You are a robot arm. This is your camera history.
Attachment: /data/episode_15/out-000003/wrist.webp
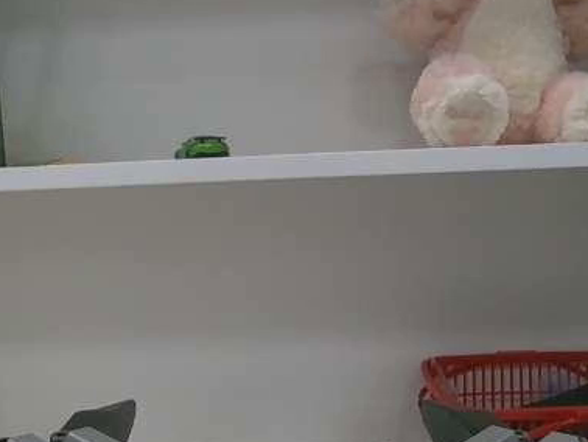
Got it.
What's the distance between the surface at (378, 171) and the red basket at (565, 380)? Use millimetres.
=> 423
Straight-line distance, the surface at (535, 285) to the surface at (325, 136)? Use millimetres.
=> 300
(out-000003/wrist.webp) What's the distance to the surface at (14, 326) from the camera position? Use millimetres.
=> 712
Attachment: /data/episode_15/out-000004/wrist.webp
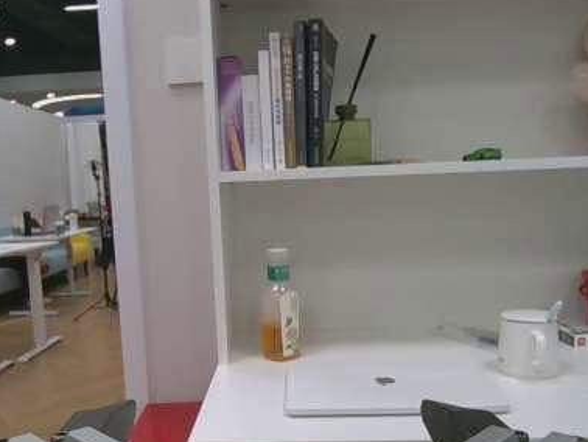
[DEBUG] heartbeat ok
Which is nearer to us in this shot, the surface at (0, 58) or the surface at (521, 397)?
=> surface at (521, 397)
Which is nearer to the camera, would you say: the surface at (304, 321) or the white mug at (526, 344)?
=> white mug at (526, 344)
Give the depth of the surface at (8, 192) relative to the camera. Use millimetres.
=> 5902
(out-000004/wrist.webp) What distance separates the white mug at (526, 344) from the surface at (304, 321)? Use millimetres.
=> 497
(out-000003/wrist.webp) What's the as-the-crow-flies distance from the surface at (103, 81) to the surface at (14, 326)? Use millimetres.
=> 310
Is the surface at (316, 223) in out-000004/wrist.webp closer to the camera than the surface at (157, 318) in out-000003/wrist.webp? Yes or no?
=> No.
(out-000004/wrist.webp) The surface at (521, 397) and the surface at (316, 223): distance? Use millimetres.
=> 567
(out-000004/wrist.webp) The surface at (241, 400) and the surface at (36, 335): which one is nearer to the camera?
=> surface at (241, 400)
